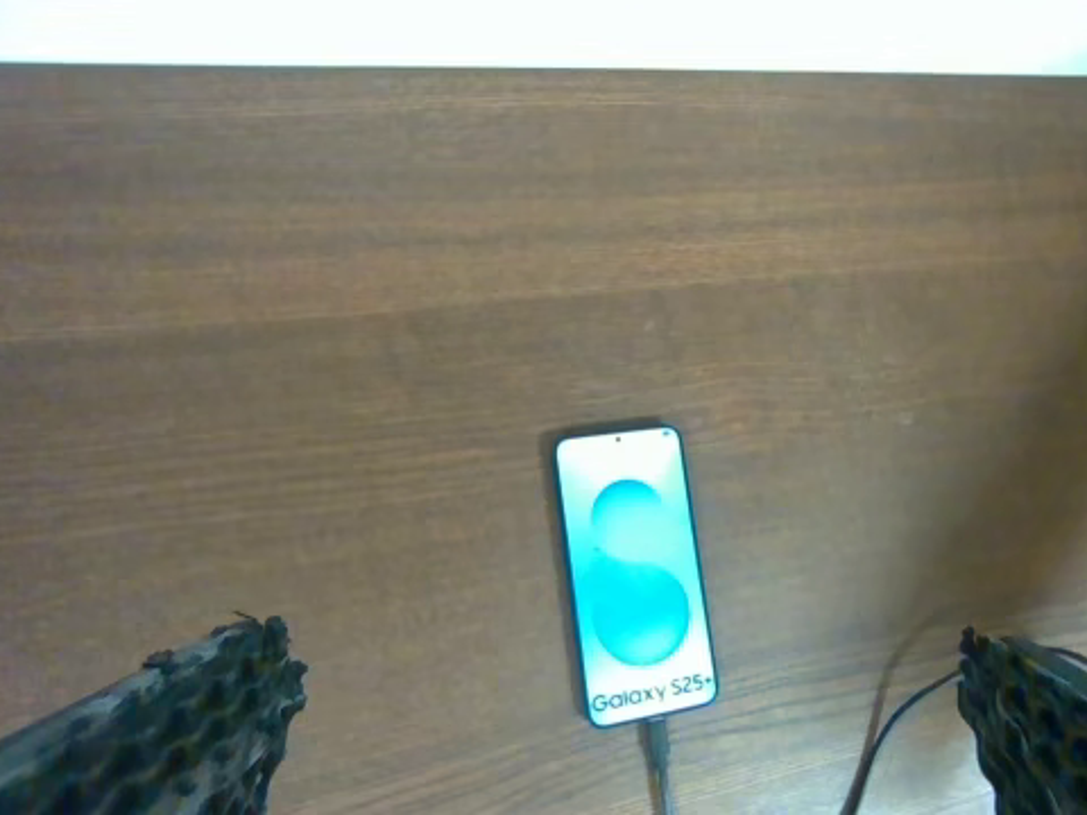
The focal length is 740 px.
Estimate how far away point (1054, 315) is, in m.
0.535
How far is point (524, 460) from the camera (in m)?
0.414
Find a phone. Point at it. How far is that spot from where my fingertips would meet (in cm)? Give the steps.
Where the fingertips would meet: at (637, 668), depth ≈ 9.5 cm
Phone: at (630, 542), depth ≈ 41.2 cm
Forward = object depth - fingertip depth = 41.2 - 9.5 = 31.7 cm
Right of the fingertips ≈ -0.7 cm
Down from the fingertips ≈ 4.1 cm
Distance = √(forward² + right² + down²) = √(31.7² + (-0.7)² + 4.1²) = 32.0 cm
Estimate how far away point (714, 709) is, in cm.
41.8
